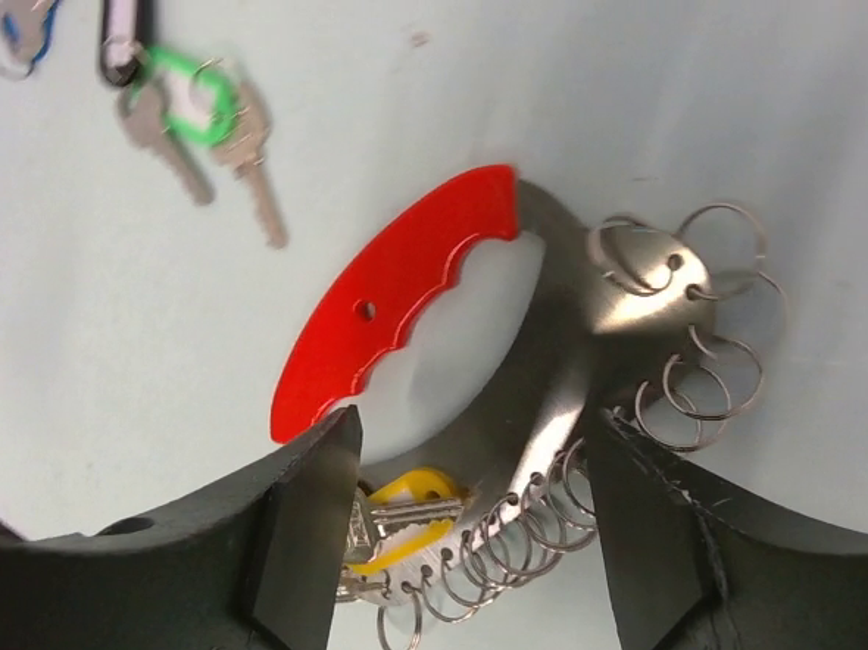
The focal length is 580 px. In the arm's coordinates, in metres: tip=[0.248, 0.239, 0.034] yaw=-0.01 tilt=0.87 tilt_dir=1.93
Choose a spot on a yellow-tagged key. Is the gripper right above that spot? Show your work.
Yellow-tagged key: at (422, 484)
Where the gripper would land: (496, 409)
Error right in the image ~ -0.024 m
Error up in the image ~ -0.024 m
Image right, in the arm's axes = (cos(yaw), sin(yaw)) = (cos(-0.01), sin(-0.01)) = (1.000, -0.010)
Image up, in the arm's axes = (-sin(yaw), cos(yaw)) = (0.010, 1.000)
Move = error right * image right + error up * image up = -0.024 * (1.000, -0.010) + (-0.024) * (0.010, 1.000) = (-0.024, -0.024) m
Goal = tip + move = (0.248, 0.239) + (-0.024, -0.024) = (0.224, 0.215) m
Distance to move = sqrt((-0.024)**2 + (-0.024)**2) = 0.034 m
Lined up (within 0.02 m)? 0.034 >= 0.02, so no
